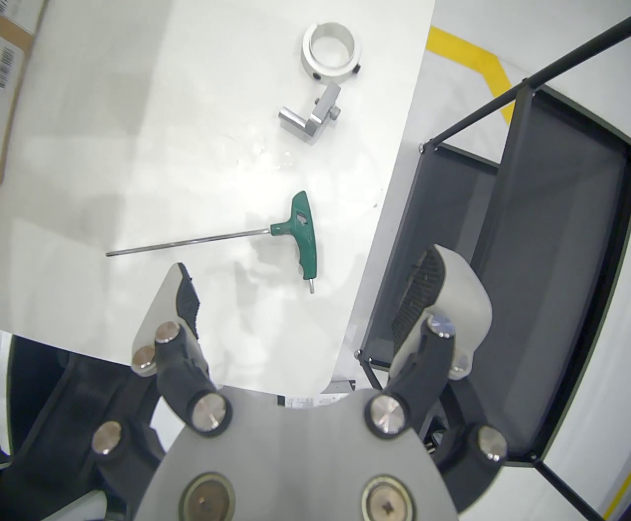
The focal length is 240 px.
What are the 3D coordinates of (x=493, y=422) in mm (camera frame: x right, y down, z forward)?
(426, 395, 489)

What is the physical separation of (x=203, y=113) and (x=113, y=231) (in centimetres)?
13.0

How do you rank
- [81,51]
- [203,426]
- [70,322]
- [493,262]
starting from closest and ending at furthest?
[203,426] < [81,51] < [70,322] < [493,262]

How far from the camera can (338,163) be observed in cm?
20.8

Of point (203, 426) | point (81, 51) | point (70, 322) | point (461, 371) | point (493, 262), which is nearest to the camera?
point (203, 426)

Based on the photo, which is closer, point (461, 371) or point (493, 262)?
point (461, 371)

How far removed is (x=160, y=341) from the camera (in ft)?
0.251

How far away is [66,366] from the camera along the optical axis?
47.4 centimetres

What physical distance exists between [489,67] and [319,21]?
1.045m

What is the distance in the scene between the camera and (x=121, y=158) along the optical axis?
193mm

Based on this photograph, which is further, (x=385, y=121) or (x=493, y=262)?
(x=493, y=262)

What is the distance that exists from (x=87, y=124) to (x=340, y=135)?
21.6cm

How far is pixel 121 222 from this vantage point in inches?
7.89

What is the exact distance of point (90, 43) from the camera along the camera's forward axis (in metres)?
0.176

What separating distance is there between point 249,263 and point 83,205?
15.2 cm

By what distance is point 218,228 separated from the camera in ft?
0.684

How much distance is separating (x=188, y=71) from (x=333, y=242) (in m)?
0.190

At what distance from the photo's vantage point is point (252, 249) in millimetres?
213

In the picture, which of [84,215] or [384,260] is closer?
[84,215]

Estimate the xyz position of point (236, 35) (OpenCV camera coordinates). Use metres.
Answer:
(-0.059, -0.179, 0.186)

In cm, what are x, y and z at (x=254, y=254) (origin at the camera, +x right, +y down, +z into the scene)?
(-4.9, 0.4, 21.4)

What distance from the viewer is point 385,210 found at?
849 millimetres

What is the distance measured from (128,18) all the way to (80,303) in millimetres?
255
